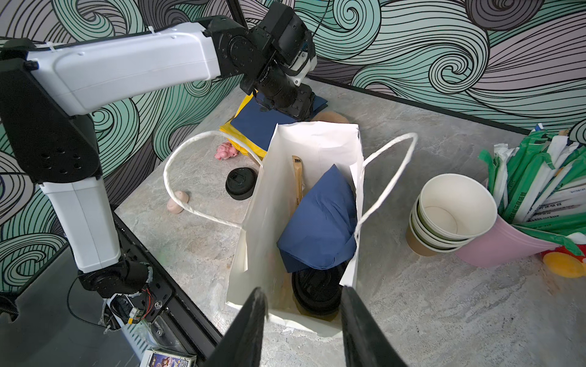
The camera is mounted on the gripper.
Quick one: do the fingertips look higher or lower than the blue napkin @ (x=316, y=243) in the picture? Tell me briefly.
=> In the picture, the fingertips appear lower than the blue napkin @ (x=316, y=243).
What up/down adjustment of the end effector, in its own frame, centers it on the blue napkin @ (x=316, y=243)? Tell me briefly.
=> Shift 9.6 centimetres down.
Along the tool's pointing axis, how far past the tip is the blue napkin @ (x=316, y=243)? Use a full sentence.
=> Along the tool axis, the blue napkin @ (x=316, y=243) sits beyond the tool tip by 13.7 centimetres.
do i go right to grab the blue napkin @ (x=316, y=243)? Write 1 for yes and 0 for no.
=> 1
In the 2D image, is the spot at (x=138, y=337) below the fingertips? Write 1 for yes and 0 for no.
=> 1.
